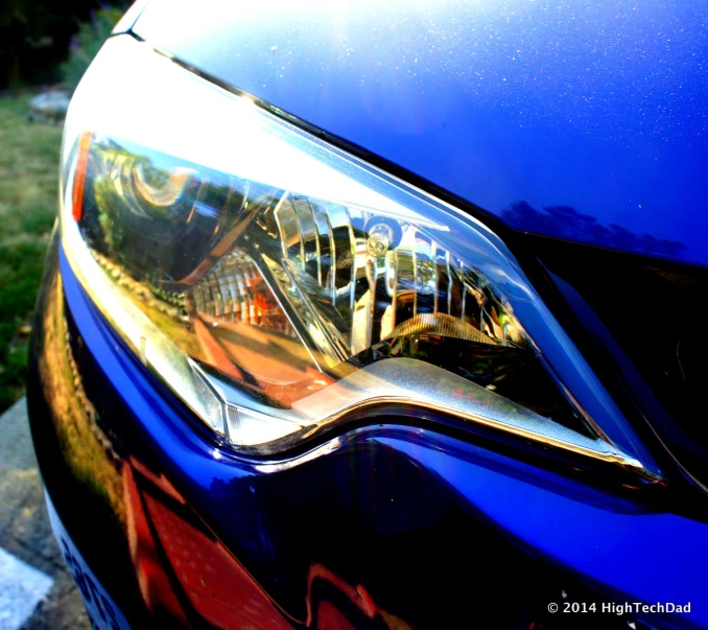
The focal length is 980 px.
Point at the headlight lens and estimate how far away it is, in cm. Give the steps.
Location: (300, 275)
Opposite edges: (66, 149), (646, 459)
Span in pixels = sqrt((646 - 66)**2 + (459 - 149)**2) = 658 px
Actual span ~ 52.0 cm
Depth = focal length * actual span / span in pixels = 980 * 52.0 / 658 = 77.4 cm
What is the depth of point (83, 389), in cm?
88.9
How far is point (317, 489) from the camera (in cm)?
74.4
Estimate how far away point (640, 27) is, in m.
0.80
